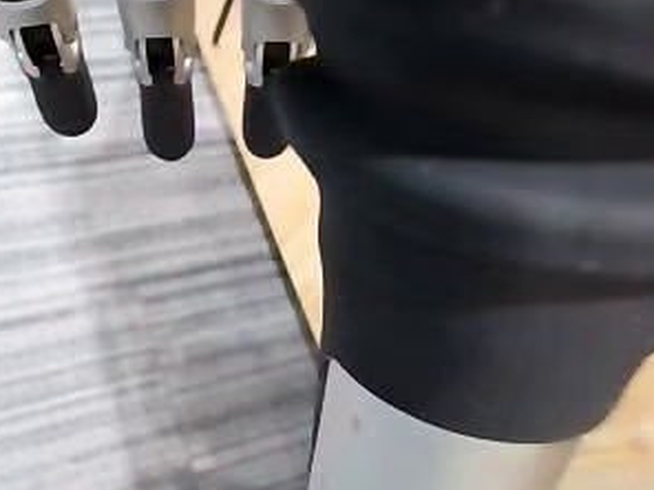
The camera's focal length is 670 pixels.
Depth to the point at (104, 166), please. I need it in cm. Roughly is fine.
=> 60 cm
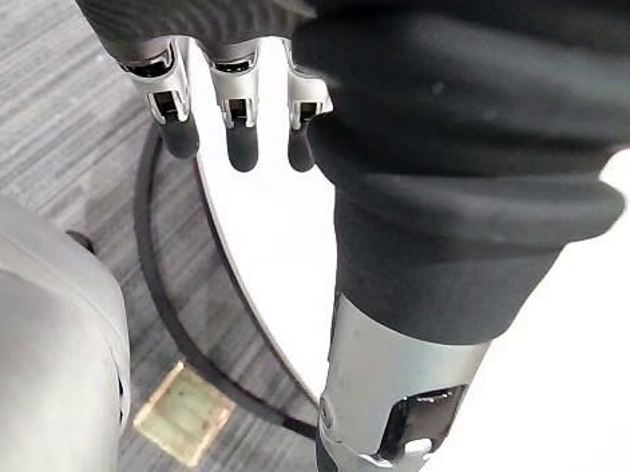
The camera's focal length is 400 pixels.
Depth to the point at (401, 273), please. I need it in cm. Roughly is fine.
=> 7 cm
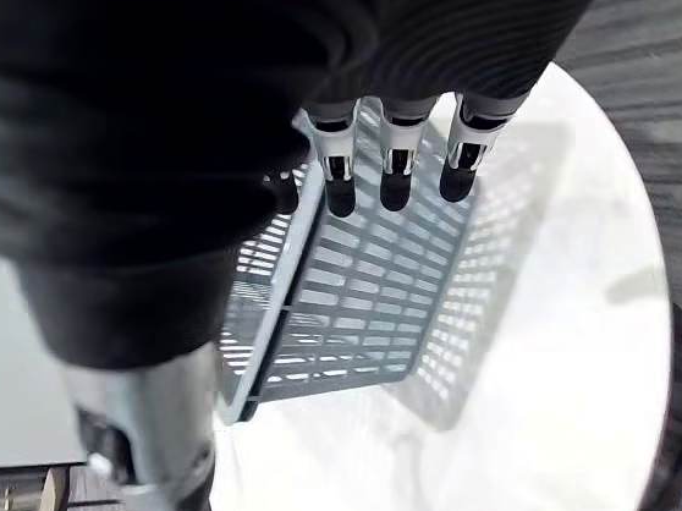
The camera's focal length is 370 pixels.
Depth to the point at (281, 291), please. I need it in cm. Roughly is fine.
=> 20 cm
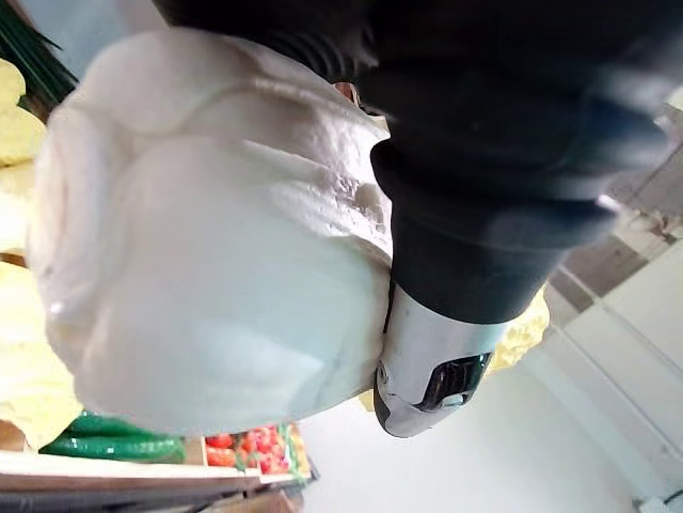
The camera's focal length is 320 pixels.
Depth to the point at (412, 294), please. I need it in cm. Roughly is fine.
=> 7 cm
